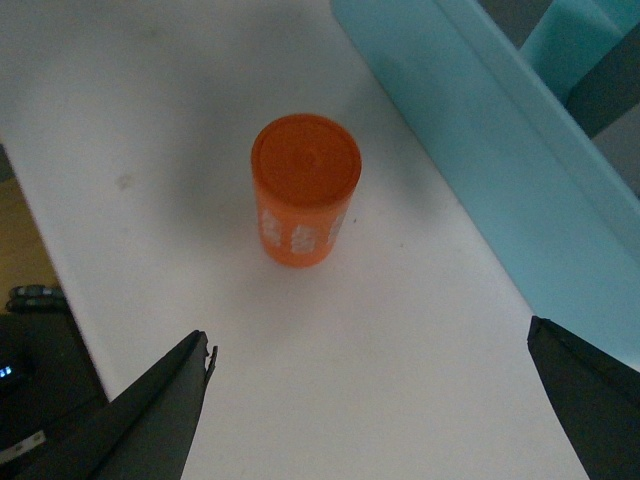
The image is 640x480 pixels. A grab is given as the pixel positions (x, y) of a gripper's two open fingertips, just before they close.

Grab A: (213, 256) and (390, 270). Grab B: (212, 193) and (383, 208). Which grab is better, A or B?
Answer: B

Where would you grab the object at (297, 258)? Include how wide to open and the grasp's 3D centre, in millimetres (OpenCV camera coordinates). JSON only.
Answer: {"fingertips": [[229, 176], [369, 207]], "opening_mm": 69, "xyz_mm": [-10, -25, 192]}

